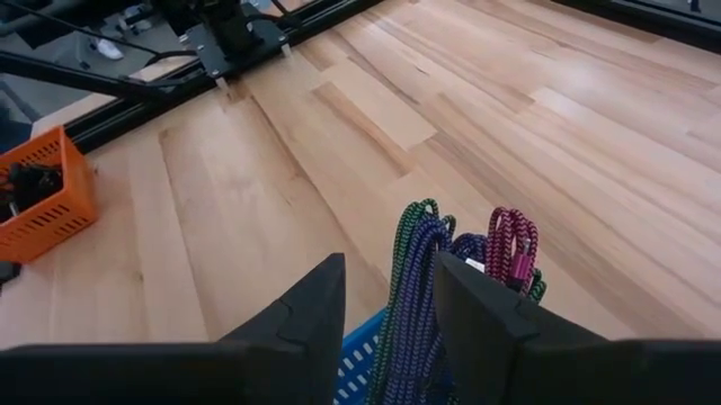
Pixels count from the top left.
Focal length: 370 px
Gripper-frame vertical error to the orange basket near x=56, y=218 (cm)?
down: 9.0
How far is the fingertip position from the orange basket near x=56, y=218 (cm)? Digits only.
42.1
